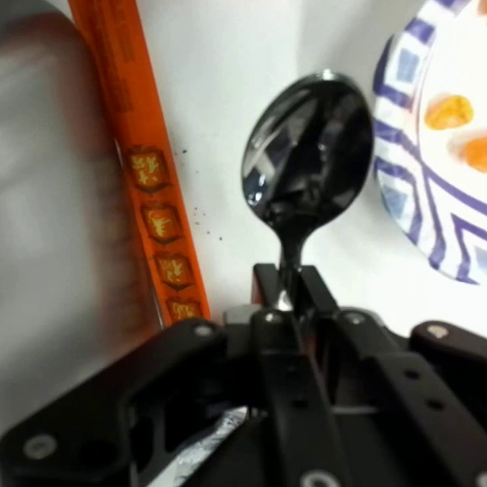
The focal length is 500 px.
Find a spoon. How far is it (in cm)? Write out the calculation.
Location: (308, 154)
Endpoints: (247, 144), (348, 206)
Size in the image = sqrt((348 - 247)**2 + (206 - 144)**2) = 119 px
True size ~ 3.5 cm
Distance from the camera = focal length * true size / size in the image = 500 * 3.5 / 119 = 14.7 cm
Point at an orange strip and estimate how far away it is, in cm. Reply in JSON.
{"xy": [178, 285], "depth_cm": 25.2}
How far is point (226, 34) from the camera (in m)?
0.197
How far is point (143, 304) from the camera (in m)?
0.250
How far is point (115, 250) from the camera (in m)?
0.226
